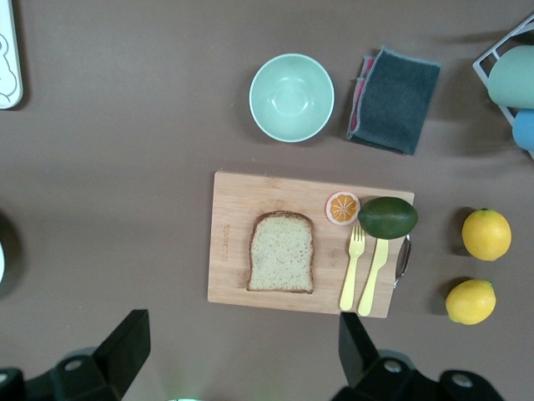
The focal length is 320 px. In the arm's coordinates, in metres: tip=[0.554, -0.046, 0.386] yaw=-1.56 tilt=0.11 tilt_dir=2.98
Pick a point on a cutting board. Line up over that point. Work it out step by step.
Cutting board: pixel (244, 196)
Spot straight below the gripper: (264, 186)
Error right in the image ≈ -0.033 m
Error up in the image ≈ -0.017 m
Image right, in the arm's axes = (cos(yaw), sin(yaw)) = (cos(-1.56), sin(-1.56)) = (0.011, -1.000)
Image up, in the arm's axes = (-sin(yaw), cos(yaw)) = (1.000, 0.011)
Move = error right · image right + error up · image up = -0.033 · (0.011, -1.000) + (-0.017) · (1.000, 0.011) = (-0.017, 0.033) m
Goal = tip + move = (0.554, -0.046) + (-0.017, 0.033) = (0.537, -0.013) m
Distance to move = √((-0.017)² + 0.033²) = 0.037 m
Lined up before the move (within 0.02 m)? 0.037 ≥ 0.02, so no
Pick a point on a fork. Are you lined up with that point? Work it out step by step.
Fork: pixel (356, 246)
Spot straight below the gripper: (264, 186)
Error right in the image ≈ 0.153 m
Error up in the image ≈ -0.101 m
Image right, in the arm's axes = (cos(yaw), sin(yaw)) = (cos(-1.56), sin(-1.56)) = (0.011, -1.000)
Image up, in the arm's axes = (-sin(yaw), cos(yaw)) = (1.000, 0.011)
Move = error right · image right + error up · image up = 0.153 · (0.011, -1.000) + (-0.101) · (1.000, 0.011) = (-0.099, -0.154) m
Goal = tip + move = (0.554, -0.046) + (-0.099, -0.154) = (0.455, -0.200) m
Distance to move = √((-0.099)² + (-0.154)²) = 0.183 m
Lined up (within 0.02 m)? 0.183 ≥ 0.02, so no
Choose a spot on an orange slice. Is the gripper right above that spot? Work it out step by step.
Orange slice: pixel (342, 210)
Spot straight below the gripper: (264, 186)
Error right in the image ≈ 0.128 m
Error up in the image ≈ -0.040 m
Image right, in the arm's axes = (cos(yaw), sin(yaw)) = (cos(-1.56), sin(-1.56)) = (0.011, -1.000)
Image up, in the arm's axes = (-sin(yaw), cos(yaw)) = (1.000, 0.011)
Move = error right · image right + error up · image up = 0.128 · (0.011, -1.000) + (-0.040) · (1.000, 0.011) = (-0.039, -0.128) m
Goal = tip + move = (0.554, -0.046) + (-0.039, -0.128) = (0.515, -0.174) m
Distance to move = √((-0.039)² + (-0.128)²) = 0.134 m
Lined up (within 0.02 m)? 0.134 ≥ 0.02, so no
